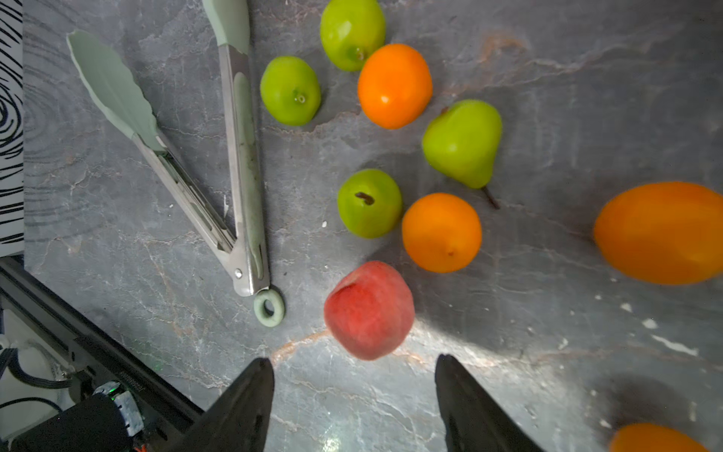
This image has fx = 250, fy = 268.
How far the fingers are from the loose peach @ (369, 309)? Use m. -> 0.022
